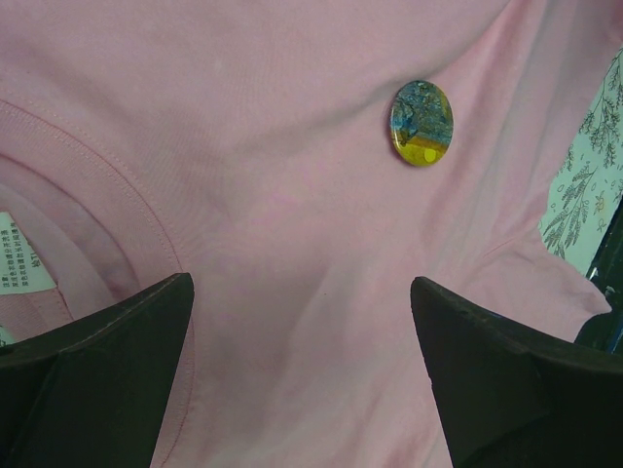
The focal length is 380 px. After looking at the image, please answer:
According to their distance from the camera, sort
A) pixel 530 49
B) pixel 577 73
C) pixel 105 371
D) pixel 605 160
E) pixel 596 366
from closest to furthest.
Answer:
pixel 596 366, pixel 105 371, pixel 530 49, pixel 577 73, pixel 605 160

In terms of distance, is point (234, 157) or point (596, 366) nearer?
point (596, 366)

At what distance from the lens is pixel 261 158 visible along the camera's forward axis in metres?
0.172

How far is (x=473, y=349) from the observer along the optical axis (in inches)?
3.75

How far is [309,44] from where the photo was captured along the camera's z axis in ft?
0.566

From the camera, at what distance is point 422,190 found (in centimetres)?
21.1

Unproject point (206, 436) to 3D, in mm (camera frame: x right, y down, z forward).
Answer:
(-47, 96, 184)

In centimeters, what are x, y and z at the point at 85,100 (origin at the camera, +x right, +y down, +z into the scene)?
(-8.2, -5.1, 14.1)

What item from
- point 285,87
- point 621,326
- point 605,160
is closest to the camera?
point 285,87

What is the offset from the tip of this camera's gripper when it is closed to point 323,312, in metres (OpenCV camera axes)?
(0.012, 0.021, 0.049)

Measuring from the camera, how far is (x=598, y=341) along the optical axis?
316 millimetres

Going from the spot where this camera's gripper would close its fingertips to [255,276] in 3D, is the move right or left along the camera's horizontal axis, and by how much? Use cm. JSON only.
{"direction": "left", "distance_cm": 2.1}

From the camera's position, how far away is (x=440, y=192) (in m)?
0.216

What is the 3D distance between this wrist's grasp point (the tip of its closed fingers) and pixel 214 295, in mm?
47

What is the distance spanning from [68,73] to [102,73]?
0.037ft

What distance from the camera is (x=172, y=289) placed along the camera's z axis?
5.06 inches

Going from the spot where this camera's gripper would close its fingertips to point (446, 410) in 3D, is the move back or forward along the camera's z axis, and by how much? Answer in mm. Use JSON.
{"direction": "back", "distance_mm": 36}

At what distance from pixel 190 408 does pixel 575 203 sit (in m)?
0.283

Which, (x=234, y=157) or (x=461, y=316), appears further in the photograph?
(x=234, y=157)

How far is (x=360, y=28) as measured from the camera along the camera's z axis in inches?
7.13

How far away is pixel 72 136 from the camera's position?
141mm

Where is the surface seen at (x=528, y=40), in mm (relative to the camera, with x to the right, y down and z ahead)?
(134, -118, 226)

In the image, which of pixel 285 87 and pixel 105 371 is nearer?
pixel 105 371

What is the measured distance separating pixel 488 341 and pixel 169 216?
12.7cm

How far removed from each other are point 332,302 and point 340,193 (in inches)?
2.22

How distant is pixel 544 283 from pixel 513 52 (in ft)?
0.506

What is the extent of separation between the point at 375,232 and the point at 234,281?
7.8 centimetres
